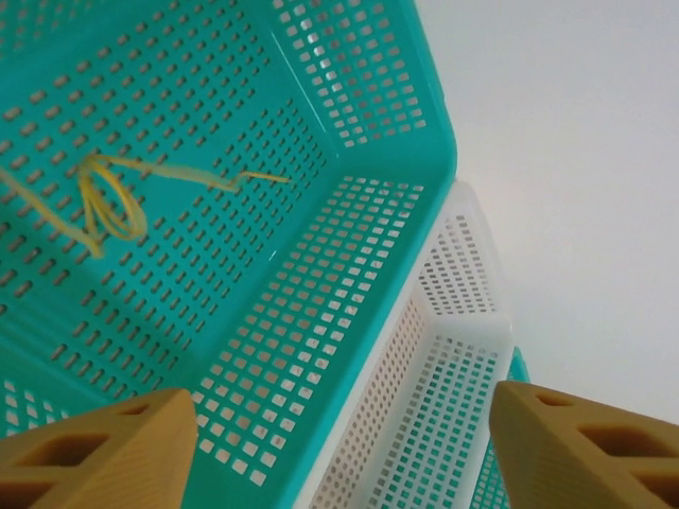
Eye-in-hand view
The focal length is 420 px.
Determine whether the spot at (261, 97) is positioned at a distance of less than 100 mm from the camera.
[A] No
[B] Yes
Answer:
[A] No
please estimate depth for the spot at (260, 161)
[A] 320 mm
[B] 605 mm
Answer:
[A] 320 mm
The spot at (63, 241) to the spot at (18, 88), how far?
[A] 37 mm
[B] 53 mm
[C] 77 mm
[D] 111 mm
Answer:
[C] 77 mm
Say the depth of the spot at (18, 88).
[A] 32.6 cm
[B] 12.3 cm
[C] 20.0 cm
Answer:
[C] 20.0 cm
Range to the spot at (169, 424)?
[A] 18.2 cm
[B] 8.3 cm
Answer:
[B] 8.3 cm
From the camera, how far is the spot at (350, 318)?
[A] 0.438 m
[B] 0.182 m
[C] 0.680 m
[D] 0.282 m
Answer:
[D] 0.282 m
